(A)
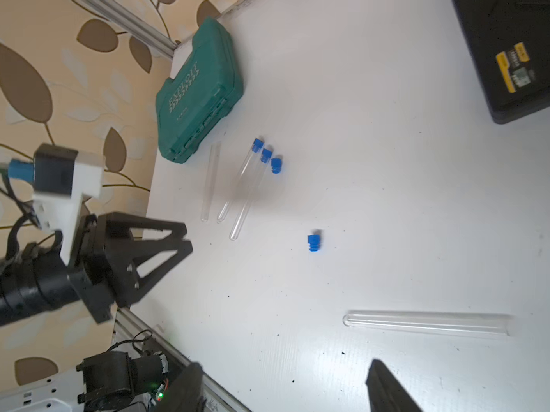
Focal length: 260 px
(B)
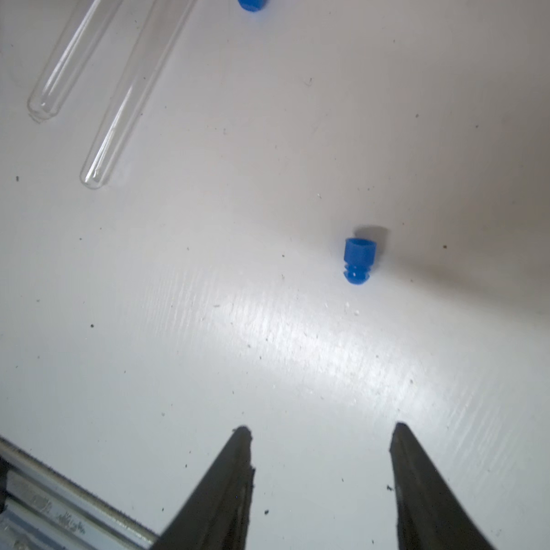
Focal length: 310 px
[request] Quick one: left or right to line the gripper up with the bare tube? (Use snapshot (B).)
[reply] Left.
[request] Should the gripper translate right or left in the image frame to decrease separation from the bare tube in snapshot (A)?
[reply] Right.
